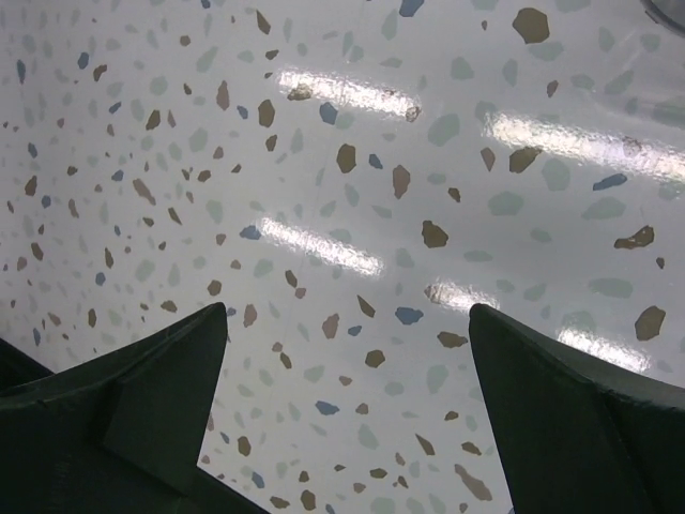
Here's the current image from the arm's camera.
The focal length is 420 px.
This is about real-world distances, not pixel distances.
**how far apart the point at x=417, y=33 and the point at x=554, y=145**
10 centimetres

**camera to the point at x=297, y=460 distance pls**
34 centimetres

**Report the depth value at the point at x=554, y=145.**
23 centimetres

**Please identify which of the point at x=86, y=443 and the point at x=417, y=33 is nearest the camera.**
The point at x=86, y=443

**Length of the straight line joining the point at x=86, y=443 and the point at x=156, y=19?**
35 centimetres

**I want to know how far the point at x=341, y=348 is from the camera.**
31 centimetres

